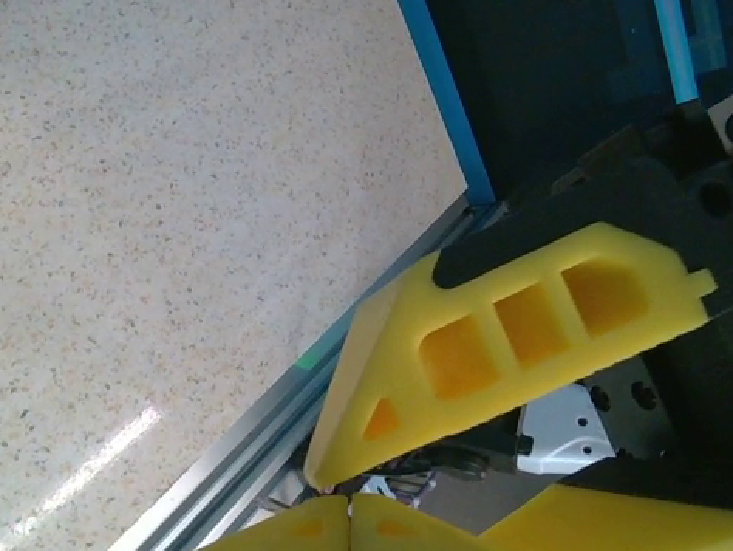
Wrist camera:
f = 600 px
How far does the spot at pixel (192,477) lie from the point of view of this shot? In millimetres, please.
391 mm
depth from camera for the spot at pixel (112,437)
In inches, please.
13.9 in
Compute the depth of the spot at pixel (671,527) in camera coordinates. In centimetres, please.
9.5 cm
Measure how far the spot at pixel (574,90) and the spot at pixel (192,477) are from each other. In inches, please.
19.9 in
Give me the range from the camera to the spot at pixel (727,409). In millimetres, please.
113 mm
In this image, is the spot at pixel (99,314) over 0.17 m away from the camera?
yep
